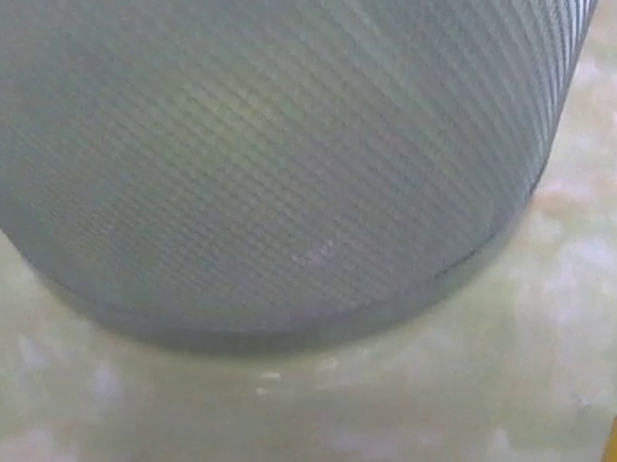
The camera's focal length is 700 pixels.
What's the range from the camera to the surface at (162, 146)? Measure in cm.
Roughly 14.1 centimeters
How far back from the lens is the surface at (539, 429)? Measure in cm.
Roughly 19.9 centimeters
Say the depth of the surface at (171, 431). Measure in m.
Roughly 0.203 meters
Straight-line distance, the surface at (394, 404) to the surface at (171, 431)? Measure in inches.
Roughly 2.6 inches
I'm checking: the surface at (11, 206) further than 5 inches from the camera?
Yes
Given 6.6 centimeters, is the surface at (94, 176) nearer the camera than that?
No
